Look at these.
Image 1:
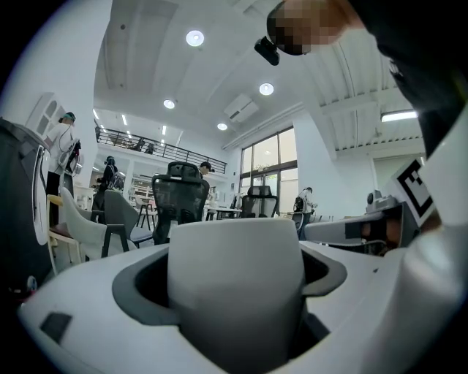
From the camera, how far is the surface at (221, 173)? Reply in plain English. Judging by eye, the surface at (221, 173) is 6.45 meters from the camera.
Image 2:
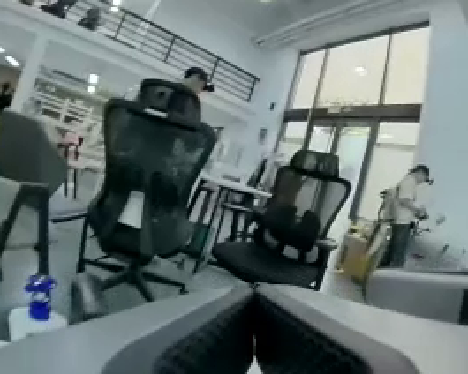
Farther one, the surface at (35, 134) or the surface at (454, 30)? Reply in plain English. Of the pair the surface at (35, 134) and the surface at (454, 30), the one farther out is the surface at (454, 30).
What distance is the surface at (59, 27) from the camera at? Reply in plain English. The surface at (59, 27) sits 4.17 meters from the camera.
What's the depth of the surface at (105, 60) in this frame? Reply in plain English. The distance from the camera to the surface at (105, 60) is 4.77 meters.
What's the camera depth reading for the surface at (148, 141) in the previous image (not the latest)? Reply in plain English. The surface at (148, 141) in the previous image (not the latest) is at a depth of 4.67 meters.
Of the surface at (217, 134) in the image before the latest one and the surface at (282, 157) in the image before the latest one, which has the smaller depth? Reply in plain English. Between the surface at (217, 134) in the image before the latest one and the surface at (282, 157) in the image before the latest one, the one more in the foreground is the surface at (282, 157) in the image before the latest one.
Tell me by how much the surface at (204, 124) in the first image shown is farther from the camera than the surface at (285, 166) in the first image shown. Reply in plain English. The range offset of the surface at (204, 124) in the first image shown beyond the surface at (285, 166) in the first image shown is 1.74 meters.
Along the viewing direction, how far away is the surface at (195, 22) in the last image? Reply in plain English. The depth of the surface at (195, 22) in the last image is 5.66 meters.
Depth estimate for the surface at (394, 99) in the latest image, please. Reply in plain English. The surface at (394, 99) in the latest image appears at a camera distance of 3.83 meters.
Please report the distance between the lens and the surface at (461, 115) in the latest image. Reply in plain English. The distance between the lens and the surface at (461, 115) in the latest image is 2.69 meters.
